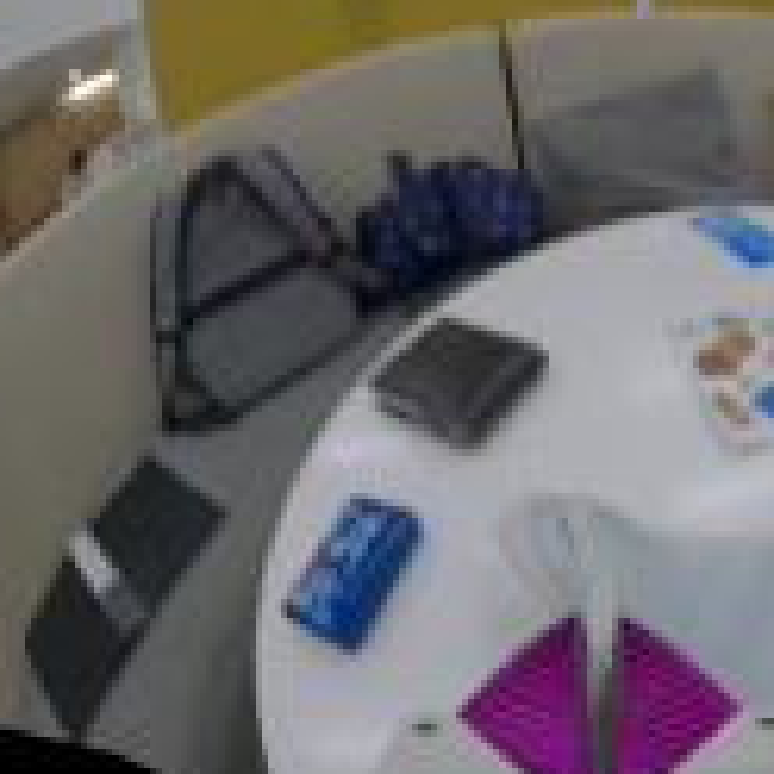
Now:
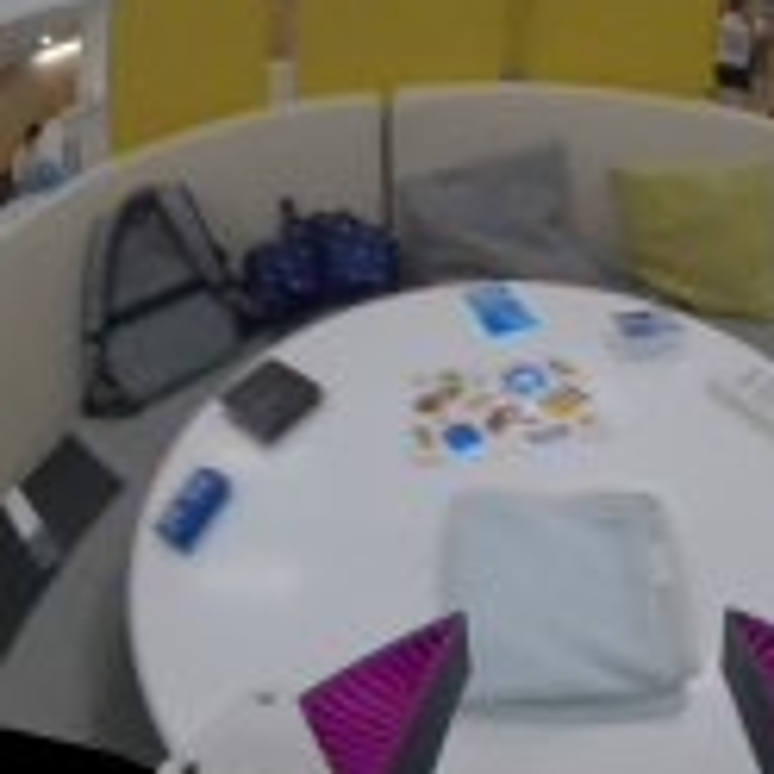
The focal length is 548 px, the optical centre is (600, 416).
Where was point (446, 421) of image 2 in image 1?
[751, 384]
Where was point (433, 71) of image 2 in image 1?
[549, 3]
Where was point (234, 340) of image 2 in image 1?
[353, 320]
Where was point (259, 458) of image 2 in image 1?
[462, 468]
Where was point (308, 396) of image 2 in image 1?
[523, 364]
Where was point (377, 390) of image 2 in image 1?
[627, 347]
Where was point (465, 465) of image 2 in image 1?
out of view
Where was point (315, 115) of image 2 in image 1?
[419, 57]
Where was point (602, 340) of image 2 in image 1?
out of view
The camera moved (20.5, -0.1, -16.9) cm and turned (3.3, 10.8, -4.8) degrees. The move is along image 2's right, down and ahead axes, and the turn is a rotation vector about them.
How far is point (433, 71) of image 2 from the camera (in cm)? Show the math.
Same point in image 1: (549, 3)
Lens distortion: too large to triangulate
Depth ≈ 115.1 cm
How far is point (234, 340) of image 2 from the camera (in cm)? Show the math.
Same point in image 1: (353, 320)
Lens distortion: too large to triangulate
Depth ≈ 97.4 cm
